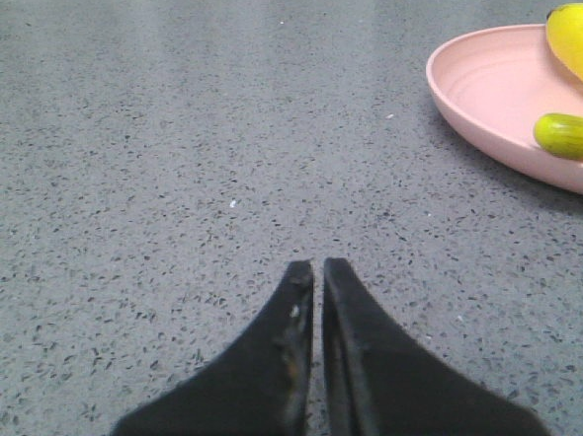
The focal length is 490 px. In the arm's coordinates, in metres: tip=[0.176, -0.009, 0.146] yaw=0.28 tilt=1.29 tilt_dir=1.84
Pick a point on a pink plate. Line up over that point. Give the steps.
Pink plate: pixel (494, 92)
Going straight down, the gripper lands at: (306, 404)
Error right in the image ≈ 0.115 m
Error up in the image ≈ 0.204 m
Image right, in the arm's axes = (cos(yaw), sin(yaw)) = (cos(0.28), sin(0.28)) = (0.961, 0.276)
Image up, in the arm's axes = (-sin(yaw), cos(yaw)) = (-0.276, 0.961)
Move = error right · image right + error up · image up = 0.115 · (0.961, 0.276) + 0.204 · (-0.276, 0.961) = (0.054, 0.228) m
Target = tip + move = (0.176, -0.009) + (0.054, 0.228) = (0.230, 0.219) m
Length of the move = √(0.054² + 0.228²) = 0.234 m
Lined up already (within 0.02 m)? 0.234 ≥ 0.02, so no
